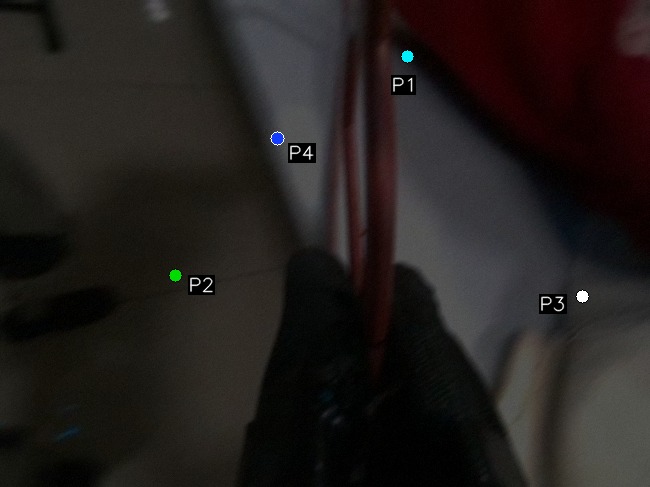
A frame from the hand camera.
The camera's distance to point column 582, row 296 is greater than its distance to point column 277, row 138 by 0.03 metres.
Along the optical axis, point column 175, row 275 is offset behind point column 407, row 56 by 0.58 metres.
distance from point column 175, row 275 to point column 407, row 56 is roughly 0.71 metres
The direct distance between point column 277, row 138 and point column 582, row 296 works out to 0.18 metres.
